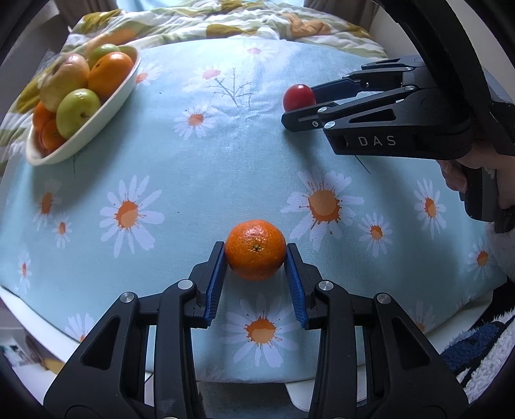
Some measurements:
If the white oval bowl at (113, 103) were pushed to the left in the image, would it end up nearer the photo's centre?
no
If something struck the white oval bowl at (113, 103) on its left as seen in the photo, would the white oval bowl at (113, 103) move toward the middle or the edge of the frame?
the middle
